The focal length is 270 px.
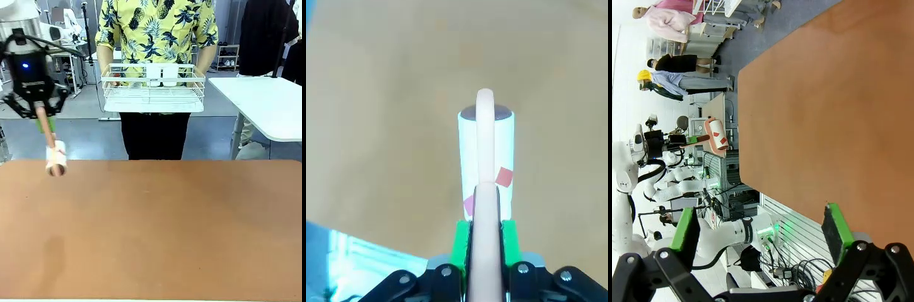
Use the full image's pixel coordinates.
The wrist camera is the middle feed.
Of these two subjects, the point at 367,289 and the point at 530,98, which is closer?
the point at 530,98

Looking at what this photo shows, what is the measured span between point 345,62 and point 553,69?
0.336 metres

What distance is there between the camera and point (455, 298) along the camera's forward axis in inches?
3.16

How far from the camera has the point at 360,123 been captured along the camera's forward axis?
427 mm

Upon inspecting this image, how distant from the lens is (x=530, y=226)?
1.467 ft

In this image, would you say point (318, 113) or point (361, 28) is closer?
point (361, 28)

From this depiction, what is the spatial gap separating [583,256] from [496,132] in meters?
0.421

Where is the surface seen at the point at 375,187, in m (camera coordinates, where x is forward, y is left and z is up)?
(0.450, 0.143, -0.062)

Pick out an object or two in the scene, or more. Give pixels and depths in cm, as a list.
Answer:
- white roll [501, 143]: 17.7 cm
- pale pink handle [486, 145]: 16.3 cm
- terracotta desk [601, 132]: 40.4 cm

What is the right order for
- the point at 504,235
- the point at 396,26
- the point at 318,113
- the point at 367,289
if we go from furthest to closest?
1. the point at 367,289
2. the point at 318,113
3. the point at 396,26
4. the point at 504,235

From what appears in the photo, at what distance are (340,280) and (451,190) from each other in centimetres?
39.1

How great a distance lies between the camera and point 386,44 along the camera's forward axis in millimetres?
396

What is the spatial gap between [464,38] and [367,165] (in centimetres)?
26.0

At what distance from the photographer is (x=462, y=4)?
37.6 centimetres

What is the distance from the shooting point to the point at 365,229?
0.470 metres

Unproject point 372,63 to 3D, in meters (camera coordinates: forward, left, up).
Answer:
(0.404, 0.136, 0.141)

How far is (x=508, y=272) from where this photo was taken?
9.9cm

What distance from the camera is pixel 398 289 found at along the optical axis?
8.5cm
